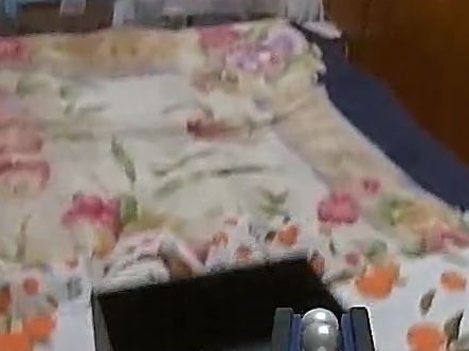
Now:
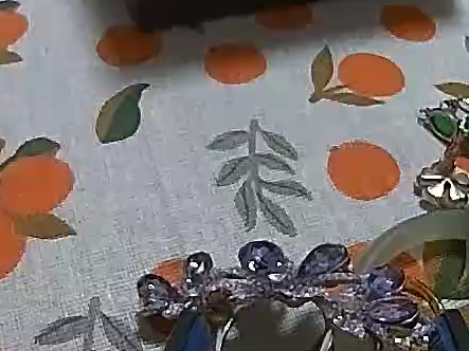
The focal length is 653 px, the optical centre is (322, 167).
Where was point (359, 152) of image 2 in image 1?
out of view
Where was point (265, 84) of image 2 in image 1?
out of view
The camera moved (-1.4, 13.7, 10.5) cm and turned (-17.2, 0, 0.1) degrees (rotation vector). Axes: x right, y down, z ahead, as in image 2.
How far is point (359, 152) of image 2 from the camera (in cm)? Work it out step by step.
In image 1: out of view, so can't triangulate
Estimated depth: about 18.4 cm
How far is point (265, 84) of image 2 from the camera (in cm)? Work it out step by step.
In image 1: out of view, so can't triangulate
Estimated depth: about 19.5 cm
